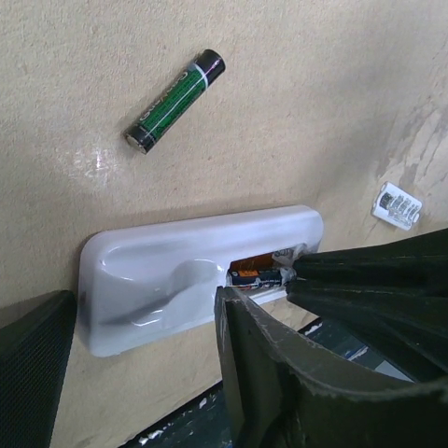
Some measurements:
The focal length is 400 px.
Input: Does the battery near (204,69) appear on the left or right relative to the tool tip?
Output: right
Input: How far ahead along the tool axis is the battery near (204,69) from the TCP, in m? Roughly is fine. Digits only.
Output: 0.05
